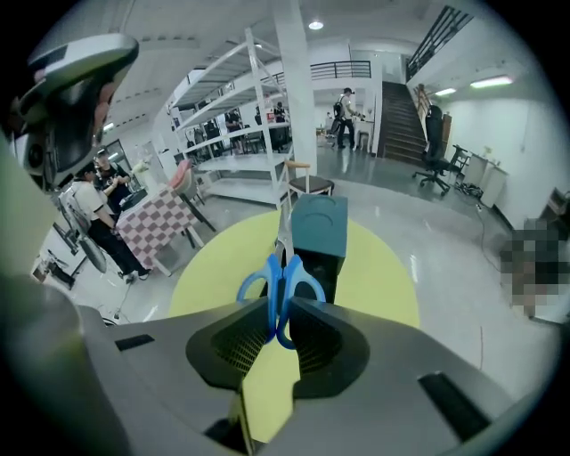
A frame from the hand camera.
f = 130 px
pixel of the box:
x=317, y=227
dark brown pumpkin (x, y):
No dark brown pumpkin visible.
viewer distance to pixel x=321, y=190:
120 cm.
